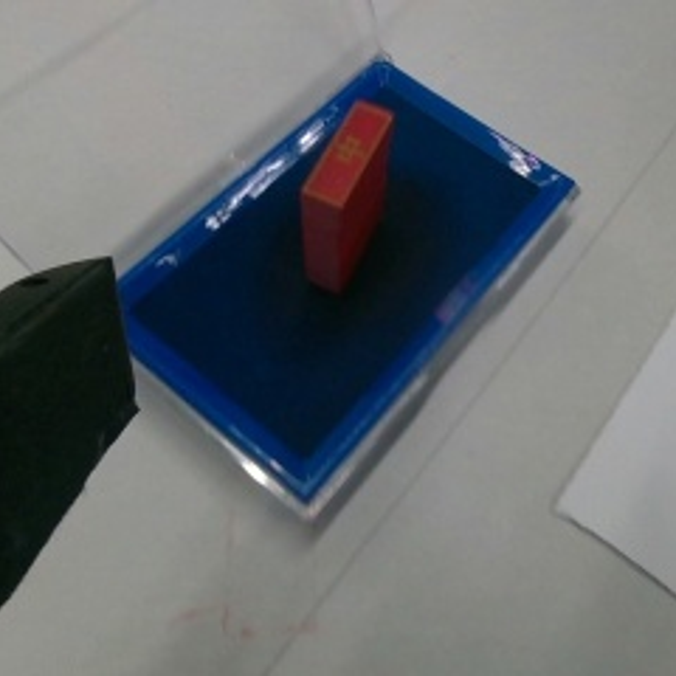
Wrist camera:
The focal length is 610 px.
estimated width of the blue tray (millimetres)	81
estimated depth of the red block (millimetres)	147
